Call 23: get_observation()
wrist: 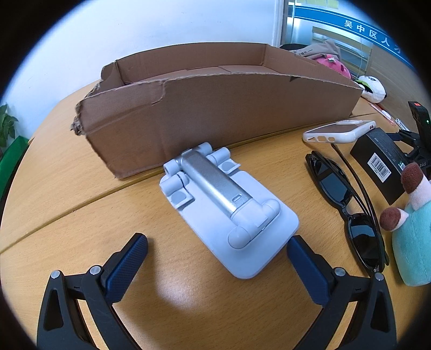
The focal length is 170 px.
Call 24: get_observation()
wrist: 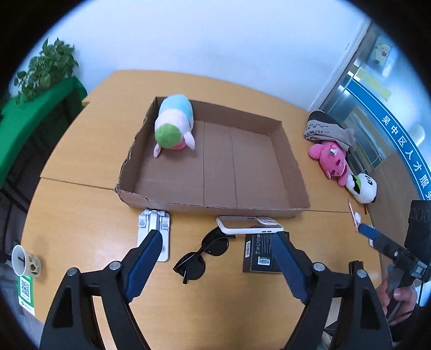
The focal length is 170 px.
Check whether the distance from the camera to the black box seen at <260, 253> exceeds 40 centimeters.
nope
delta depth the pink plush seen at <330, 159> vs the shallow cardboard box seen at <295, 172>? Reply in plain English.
By about 10.7 centimeters.
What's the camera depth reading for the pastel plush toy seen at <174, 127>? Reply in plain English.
Roughly 35.8 centimeters from the viewpoint.
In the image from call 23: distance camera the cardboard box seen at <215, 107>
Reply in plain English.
Around 11.3 centimeters.
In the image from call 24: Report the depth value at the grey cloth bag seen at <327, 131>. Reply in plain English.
The camera is 61.8 centimeters from the grey cloth bag seen at <327, 131>.
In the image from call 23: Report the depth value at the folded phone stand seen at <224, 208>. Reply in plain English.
Approximately 11.0 centimeters.
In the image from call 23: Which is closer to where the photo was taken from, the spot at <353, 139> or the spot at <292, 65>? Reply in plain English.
Pretty sure it's the spot at <353, 139>.
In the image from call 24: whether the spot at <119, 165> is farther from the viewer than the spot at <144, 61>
nope
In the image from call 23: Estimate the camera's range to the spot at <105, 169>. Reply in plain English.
Close to 15.2 centimeters.
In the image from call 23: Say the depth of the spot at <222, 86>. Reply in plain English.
9.7 centimeters or so.
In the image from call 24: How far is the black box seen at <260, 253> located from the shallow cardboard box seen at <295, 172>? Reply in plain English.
roughly 25.9 centimeters
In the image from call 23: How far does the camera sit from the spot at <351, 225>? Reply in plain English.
Close to 11.0 centimeters.
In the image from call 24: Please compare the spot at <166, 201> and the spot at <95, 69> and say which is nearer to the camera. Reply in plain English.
The spot at <166, 201> is closer to the camera.
